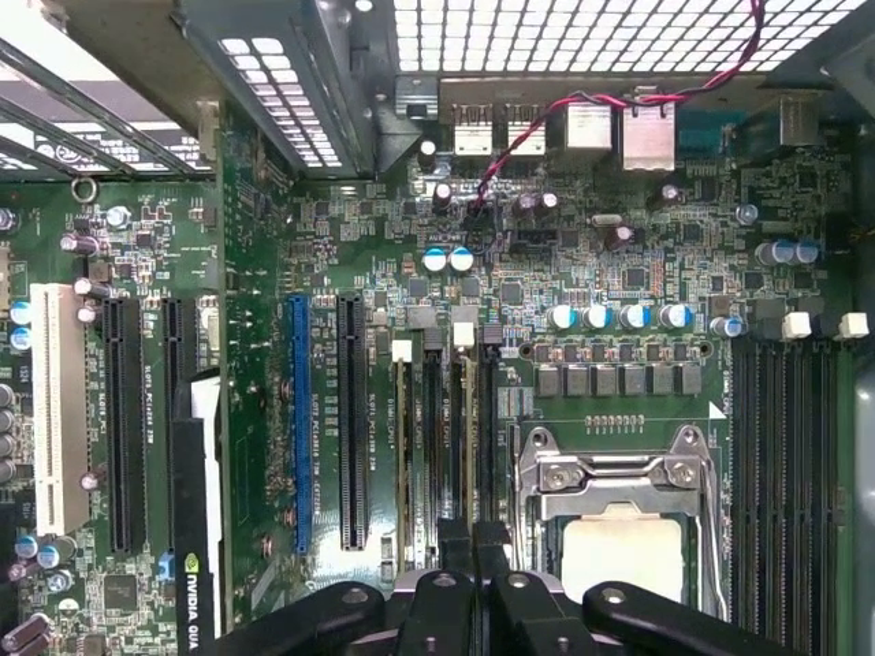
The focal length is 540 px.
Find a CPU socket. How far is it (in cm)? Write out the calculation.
Location: (615, 539)
Edges: (517, 523), (715, 521)
Size in the image = sqrt((715 - 517)^2 + (523 - 521)^2) = 198 px
Physical size: about 7.2 cm
Depth = focal length * physical size / size in the image = 540 * 7.2 / 198 = 19.6 cm
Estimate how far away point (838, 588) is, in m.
0.20
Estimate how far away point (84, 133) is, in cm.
15.2
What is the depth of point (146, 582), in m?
0.20
